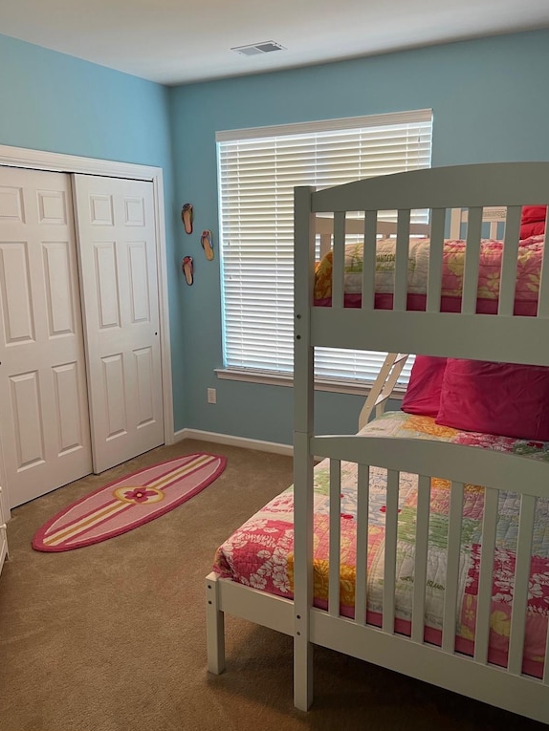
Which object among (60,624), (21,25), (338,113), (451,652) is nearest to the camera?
(451,652)

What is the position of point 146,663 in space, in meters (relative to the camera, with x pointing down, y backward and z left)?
(1.08, -2.19, 0.46)

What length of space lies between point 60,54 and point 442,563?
10.7 ft

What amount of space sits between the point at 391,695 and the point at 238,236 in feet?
9.90

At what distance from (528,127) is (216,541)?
8.81ft

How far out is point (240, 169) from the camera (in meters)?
4.10

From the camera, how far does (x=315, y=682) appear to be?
82.4 inches

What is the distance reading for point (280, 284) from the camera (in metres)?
4.12

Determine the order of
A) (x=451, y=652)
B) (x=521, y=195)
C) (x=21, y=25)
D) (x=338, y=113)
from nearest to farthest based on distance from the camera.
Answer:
(x=521, y=195) → (x=451, y=652) → (x=21, y=25) → (x=338, y=113)

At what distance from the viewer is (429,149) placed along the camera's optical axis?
349 cm

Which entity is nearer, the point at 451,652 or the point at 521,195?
the point at 521,195

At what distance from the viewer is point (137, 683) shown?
2087 millimetres

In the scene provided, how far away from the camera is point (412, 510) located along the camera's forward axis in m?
2.11

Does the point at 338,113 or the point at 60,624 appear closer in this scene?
the point at 60,624

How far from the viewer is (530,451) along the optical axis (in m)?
2.62

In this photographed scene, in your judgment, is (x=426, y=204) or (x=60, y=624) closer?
(x=426, y=204)

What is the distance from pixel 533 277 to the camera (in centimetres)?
148

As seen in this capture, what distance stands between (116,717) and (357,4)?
2.98 m

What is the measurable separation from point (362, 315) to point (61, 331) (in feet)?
8.16

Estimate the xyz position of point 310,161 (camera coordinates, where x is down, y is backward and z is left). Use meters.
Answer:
(-1.29, -3.85, -0.23)

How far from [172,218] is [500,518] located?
315cm

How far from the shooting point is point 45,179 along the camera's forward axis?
3.42m

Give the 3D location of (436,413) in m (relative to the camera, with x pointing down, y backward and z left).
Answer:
(0.25, -3.14, -0.83)
